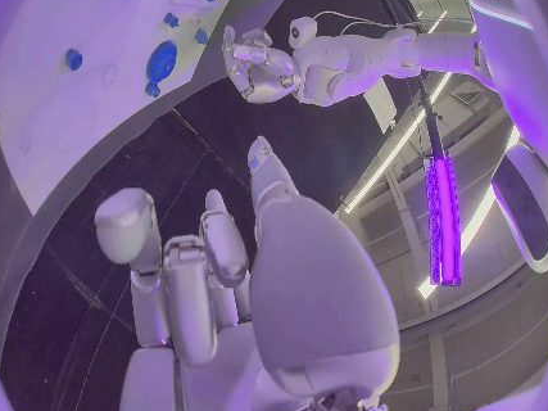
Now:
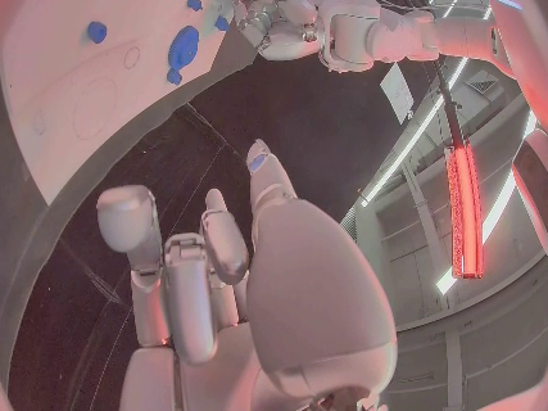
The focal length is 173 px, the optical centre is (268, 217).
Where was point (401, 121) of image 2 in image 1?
[383, 130]
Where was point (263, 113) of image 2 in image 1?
[247, 120]
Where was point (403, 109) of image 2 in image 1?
[386, 119]
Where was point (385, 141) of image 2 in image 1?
[367, 150]
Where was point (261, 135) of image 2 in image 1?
[244, 142]
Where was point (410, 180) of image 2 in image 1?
[393, 187]
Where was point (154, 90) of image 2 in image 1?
[133, 103]
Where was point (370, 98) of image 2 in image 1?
[353, 107]
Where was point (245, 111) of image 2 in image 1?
[229, 117]
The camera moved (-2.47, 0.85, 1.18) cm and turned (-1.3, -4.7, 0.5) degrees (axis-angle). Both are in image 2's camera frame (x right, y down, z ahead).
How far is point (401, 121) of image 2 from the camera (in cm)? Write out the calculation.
Match in image 1: (383, 130)
Lens distortion: too large to triangulate
Depth by eye ~ 100.0 cm
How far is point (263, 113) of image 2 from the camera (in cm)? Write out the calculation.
Match in image 1: (247, 120)
Lens distortion: too large to triangulate
Depth by eye ~ 98.6 cm
